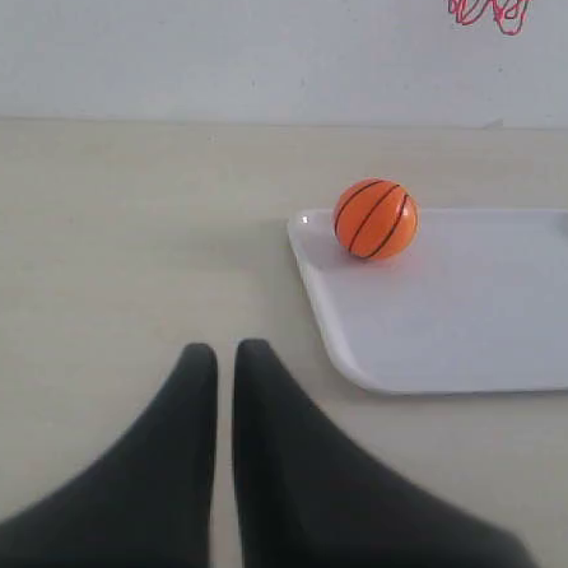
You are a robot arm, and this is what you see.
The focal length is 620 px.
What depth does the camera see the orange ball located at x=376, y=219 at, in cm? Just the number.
43.3
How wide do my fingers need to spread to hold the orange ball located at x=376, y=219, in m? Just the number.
0.057
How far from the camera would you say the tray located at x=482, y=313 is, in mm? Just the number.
422
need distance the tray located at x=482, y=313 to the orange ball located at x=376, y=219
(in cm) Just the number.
9.4
